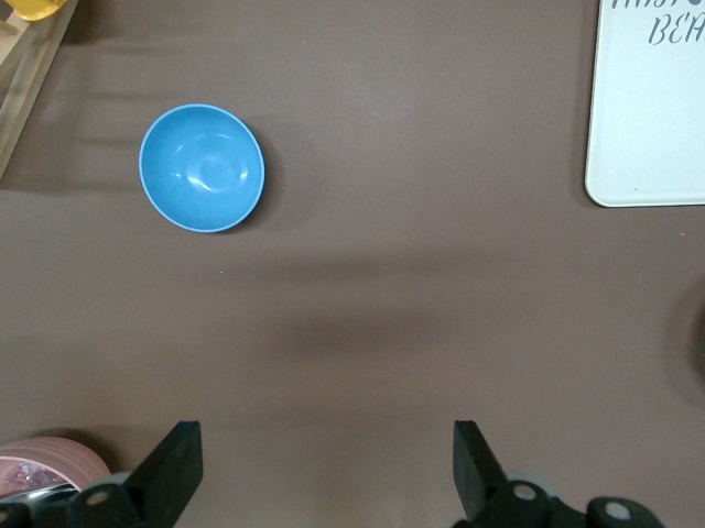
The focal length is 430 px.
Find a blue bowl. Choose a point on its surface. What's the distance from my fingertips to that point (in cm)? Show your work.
Where the fingertips would meet: at (329, 430), depth ≈ 16.4 cm
Blue bowl: at (202, 164), depth ≈ 49.4 cm
Forward = object depth - fingertip depth = 49.4 - 16.4 = 33.0 cm
Right of the fingertips ≈ -16.8 cm
Down from the fingertips ≈ -18.4 cm
Distance = √(forward² + right² + down²) = √(33.0² + (-16.8)² + (-18.4)²) = 41.3 cm
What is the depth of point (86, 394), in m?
0.57
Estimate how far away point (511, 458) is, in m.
0.59
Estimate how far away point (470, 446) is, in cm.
12.8
